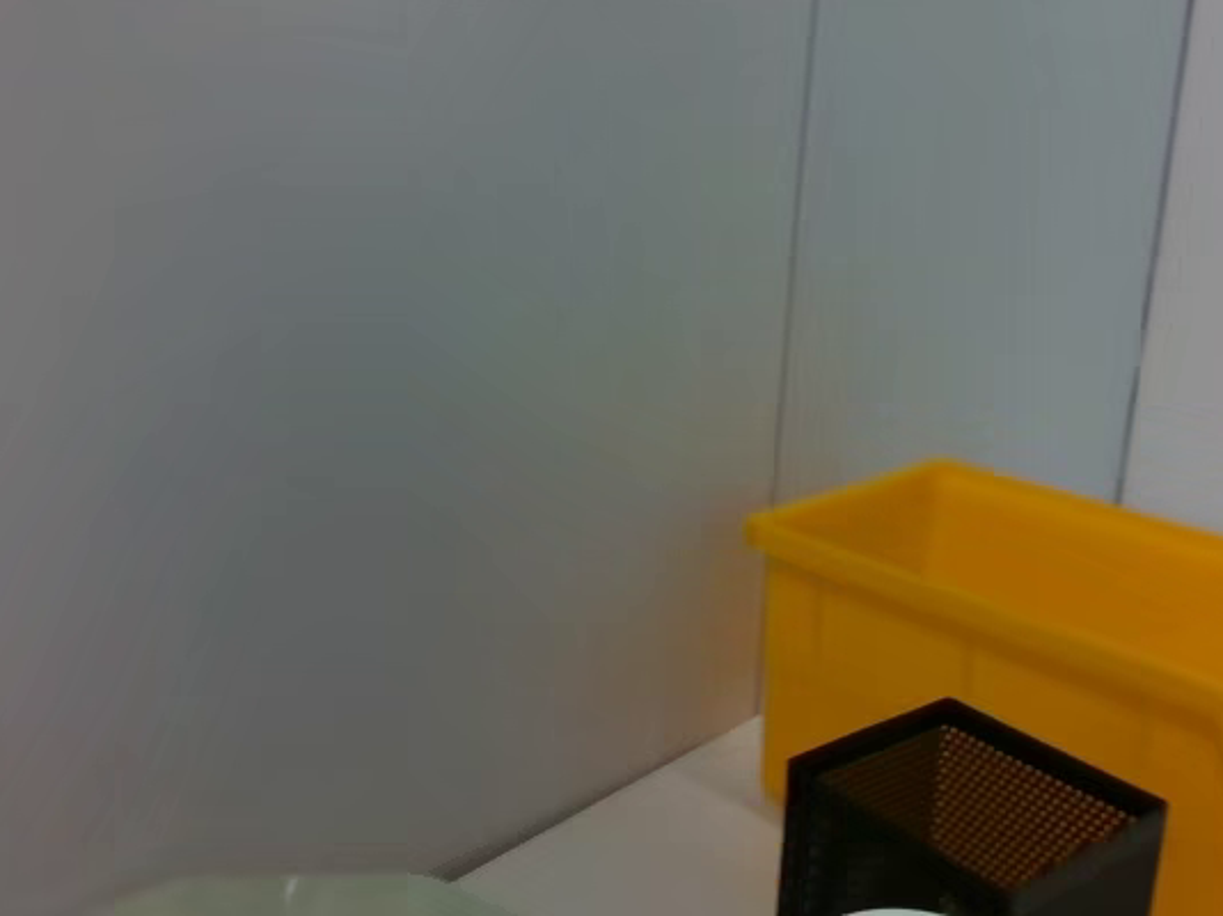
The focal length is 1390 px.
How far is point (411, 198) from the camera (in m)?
0.439
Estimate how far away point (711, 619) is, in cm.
60.9
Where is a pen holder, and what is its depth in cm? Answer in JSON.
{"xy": [965, 825], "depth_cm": 42.6}
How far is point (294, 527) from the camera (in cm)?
43.2
